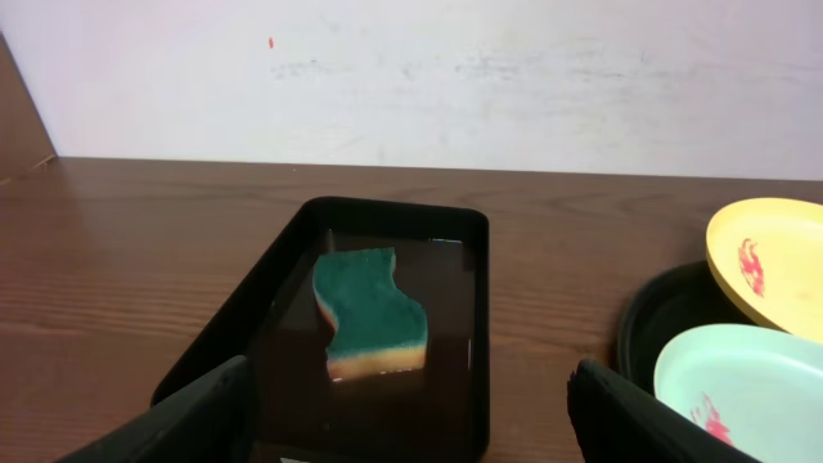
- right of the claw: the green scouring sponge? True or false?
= false
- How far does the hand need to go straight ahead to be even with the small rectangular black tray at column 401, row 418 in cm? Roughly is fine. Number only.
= 11
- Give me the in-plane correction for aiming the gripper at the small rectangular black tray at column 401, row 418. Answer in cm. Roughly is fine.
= left by 1; down by 15
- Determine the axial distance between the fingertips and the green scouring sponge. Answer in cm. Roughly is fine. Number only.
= 17
